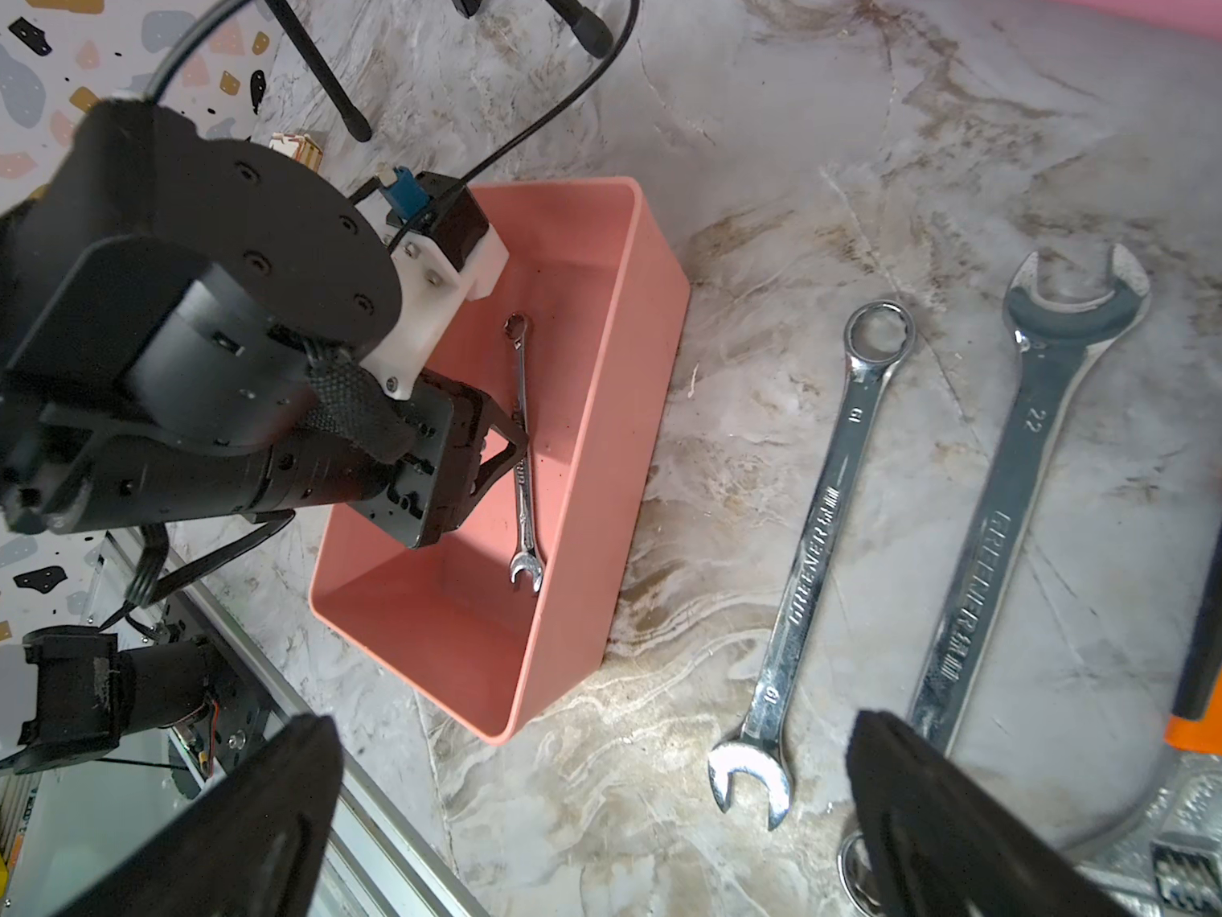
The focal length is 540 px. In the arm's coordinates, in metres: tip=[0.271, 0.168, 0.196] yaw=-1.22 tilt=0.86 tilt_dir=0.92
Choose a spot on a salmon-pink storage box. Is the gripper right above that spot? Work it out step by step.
Salmon-pink storage box: pixel (547, 633)
Spot straight below the gripper: (809, 636)
Gap right in the image ≈ -0.091 m
Gap up in the image ≈ 0.001 m
Image right, in the arm's axes = (cos(yaw), sin(yaw)) = (cos(-1.22), sin(-1.22)) = (0.344, -0.939)
Image up, in the arm's axes = (-sin(yaw), cos(yaw)) = (0.939, 0.344)
Move = gap right × image right + gap up × image up = -0.091 × (0.344, -0.939) + 0.001 × (0.939, 0.344) = (-0.030, 0.086) m
Target = tip + move = (0.271, 0.168) + (-0.030, 0.086) = (0.241, 0.254) m
Distance to move = √((-0.030)² + 0.086²) = 0.091 m
Lined up (within 0.02 m)? 0.091 ≥ 0.02, so no
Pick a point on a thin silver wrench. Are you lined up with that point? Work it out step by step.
Thin silver wrench: pixel (525, 563)
Spot straight below the gripper: (809, 636)
Gap right in the image ≈ -0.159 m
Gap up in the image ≈ 0.028 m
Image right, in the arm's axes = (cos(yaw), sin(yaw)) = (cos(-1.22), sin(-1.22)) = (0.344, -0.939)
Image up, in the arm's axes = (-sin(yaw), cos(yaw)) = (0.939, 0.344)
Move = gap right × image right + gap up × image up = -0.159 × (0.344, -0.939) + 0.028 × (0.939, 0.344) = (-0.028, 0.159) m
Target = tip + move = (0.271, 0.168) + (-0.028, 0.159) = (0.243, 0.327) m
Distance to move = √((-0.028)² + 0.159²) = 0.161 m
Lined up (within 0.02 m)? 0.161 ≥ 0.02, so no
